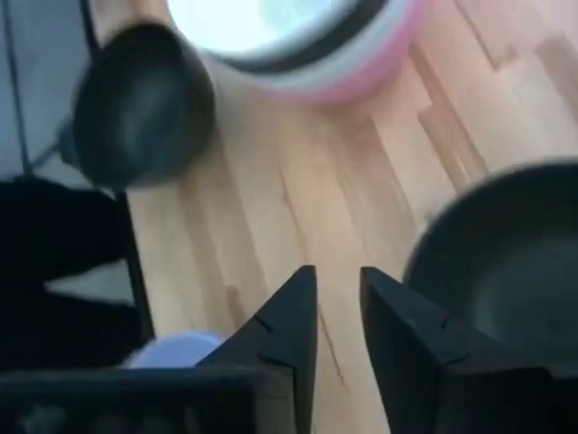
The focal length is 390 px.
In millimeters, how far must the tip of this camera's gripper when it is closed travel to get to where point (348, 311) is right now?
190

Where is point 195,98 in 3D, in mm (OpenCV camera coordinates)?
(-72, -92, 307)

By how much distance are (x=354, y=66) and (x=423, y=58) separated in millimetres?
87

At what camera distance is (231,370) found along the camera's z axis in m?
0.036

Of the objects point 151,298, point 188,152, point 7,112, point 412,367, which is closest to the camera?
point 412,367

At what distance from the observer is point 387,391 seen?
0.083 m

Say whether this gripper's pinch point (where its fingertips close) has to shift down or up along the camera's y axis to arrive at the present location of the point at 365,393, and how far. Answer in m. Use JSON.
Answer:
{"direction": "down", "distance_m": 0.108}

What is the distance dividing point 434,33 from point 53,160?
223.7 cm

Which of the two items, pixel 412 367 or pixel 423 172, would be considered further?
pixel 423 172

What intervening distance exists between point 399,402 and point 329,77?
0.191 meters

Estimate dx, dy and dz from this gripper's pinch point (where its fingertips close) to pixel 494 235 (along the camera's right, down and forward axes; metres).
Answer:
(0.102, -0.007, 0.110)

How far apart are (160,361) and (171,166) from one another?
0.482 ft

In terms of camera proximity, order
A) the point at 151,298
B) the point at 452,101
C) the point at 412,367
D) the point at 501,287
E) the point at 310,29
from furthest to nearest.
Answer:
1. the point at 151,298
2. the point at 452,101
3. the point at 501,287
4. the point at 310,29
5. the point at 412,367

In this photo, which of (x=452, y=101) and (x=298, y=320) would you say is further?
(x=452, y=101)

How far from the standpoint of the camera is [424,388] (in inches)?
2.52

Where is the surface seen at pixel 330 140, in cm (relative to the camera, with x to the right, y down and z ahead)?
(3.4, -6.1, 31.2)

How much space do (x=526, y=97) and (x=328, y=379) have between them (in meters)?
0.238

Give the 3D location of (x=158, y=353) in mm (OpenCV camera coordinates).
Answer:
(-94, 98, 286)

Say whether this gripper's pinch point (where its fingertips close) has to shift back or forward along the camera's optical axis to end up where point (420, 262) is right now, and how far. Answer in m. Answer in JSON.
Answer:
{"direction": "forward", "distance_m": 0.097}

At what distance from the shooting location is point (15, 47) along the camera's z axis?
2456 millimetres

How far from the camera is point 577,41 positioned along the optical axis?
0.752 ft

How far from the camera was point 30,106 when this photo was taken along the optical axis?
2270mm

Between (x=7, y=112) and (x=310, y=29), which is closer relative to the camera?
(x=310, y=29)

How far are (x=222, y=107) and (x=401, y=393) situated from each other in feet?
1.127

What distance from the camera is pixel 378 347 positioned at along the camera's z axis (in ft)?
0.288

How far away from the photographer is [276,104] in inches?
13.54

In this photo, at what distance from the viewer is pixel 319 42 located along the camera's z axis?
20.0cm
